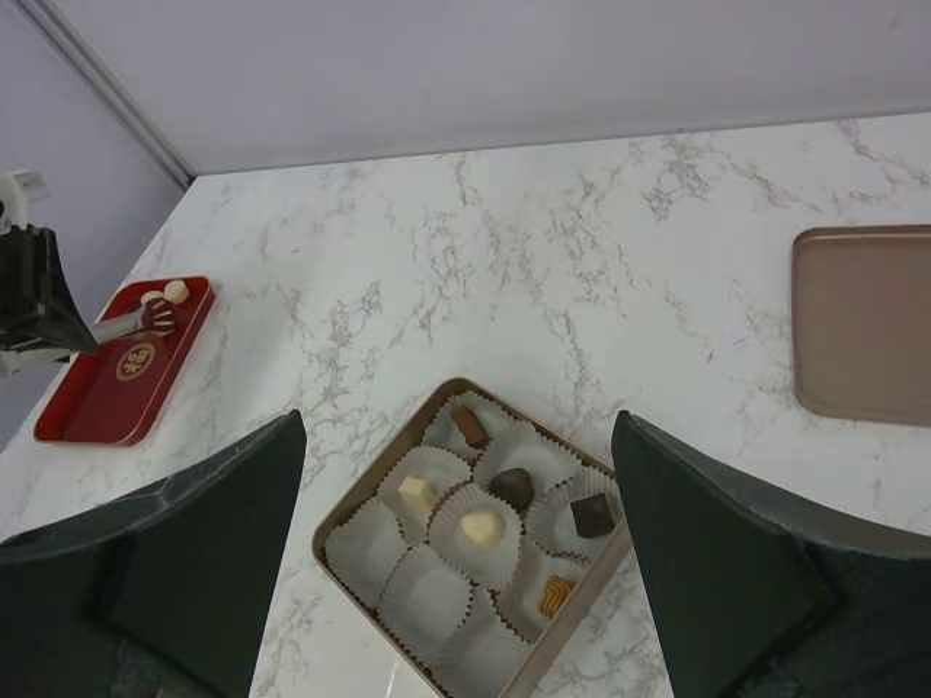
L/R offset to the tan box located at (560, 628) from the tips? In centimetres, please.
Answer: Right: 6.5 centimetres
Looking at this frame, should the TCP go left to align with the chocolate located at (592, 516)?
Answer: No
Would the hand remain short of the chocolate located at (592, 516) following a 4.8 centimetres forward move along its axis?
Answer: Yes
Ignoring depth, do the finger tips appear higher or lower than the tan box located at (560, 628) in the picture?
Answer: Higher
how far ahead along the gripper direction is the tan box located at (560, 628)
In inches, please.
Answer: Around 0.7 inches
